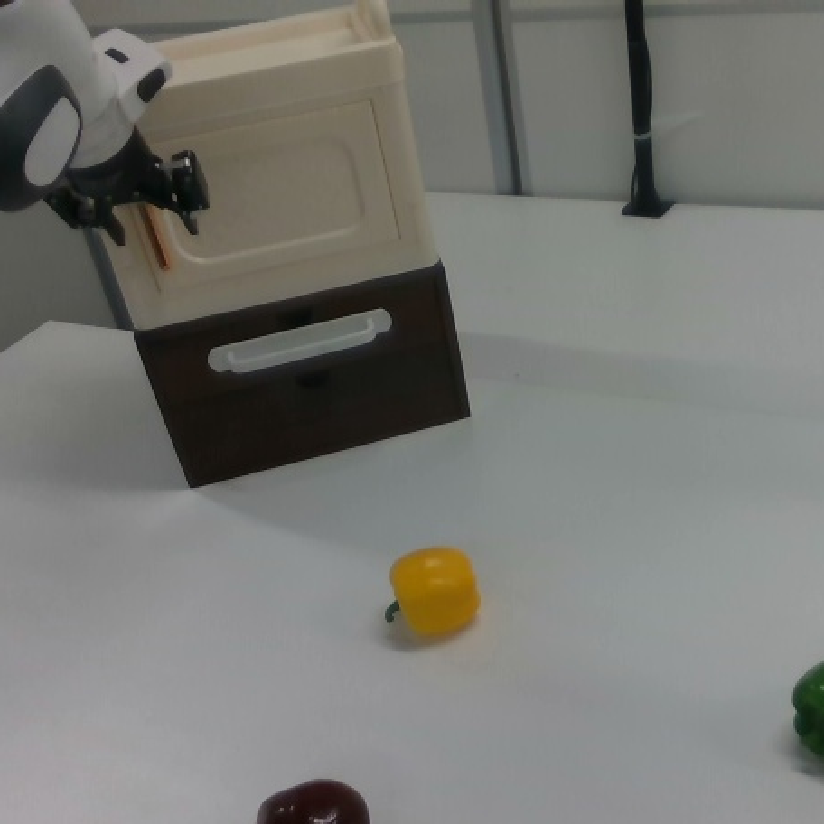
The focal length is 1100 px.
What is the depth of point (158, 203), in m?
1.044
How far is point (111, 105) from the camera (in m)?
0.904
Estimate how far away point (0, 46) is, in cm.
78.3
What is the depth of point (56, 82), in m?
0.819
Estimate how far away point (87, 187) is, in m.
0.976
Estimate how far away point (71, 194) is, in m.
1.029
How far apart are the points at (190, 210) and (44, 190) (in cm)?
25.1
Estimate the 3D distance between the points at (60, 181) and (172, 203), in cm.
10.0
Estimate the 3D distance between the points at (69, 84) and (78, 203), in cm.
23.5
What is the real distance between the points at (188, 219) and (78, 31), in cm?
26.6
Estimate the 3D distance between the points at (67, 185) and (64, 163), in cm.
19.0
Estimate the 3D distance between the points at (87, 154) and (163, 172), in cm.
10.6
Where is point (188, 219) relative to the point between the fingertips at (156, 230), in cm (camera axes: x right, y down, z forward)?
4.1, -0.6, -2.6
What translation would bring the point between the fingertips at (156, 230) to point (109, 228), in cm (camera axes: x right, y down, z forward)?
-3.4, 0.5, -3.7
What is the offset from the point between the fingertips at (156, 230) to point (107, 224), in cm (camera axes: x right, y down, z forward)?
-3.6, 0.1, -3.7
